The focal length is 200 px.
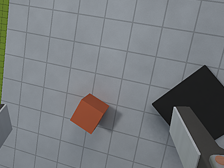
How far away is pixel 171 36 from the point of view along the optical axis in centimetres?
23.3

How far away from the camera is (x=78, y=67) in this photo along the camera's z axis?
26.6 centimetres

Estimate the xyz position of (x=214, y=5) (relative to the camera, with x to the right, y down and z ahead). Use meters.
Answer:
(0.113, -0.086, 0.218)

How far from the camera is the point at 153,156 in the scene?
26.7 centimetres

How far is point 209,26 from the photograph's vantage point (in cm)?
22.3

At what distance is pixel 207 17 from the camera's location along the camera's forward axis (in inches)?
8.72

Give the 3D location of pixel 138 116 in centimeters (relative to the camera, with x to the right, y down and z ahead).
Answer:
(3.4, 4.1, 26.1)

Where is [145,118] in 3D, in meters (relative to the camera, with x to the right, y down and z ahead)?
(0.043, 0.044, 0.259)

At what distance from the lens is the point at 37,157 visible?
1.006ft

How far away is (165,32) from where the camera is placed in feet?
0.767

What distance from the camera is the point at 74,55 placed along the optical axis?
0.263 meters

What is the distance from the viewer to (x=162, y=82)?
24.6cm

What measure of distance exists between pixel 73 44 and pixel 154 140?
0.163 meters
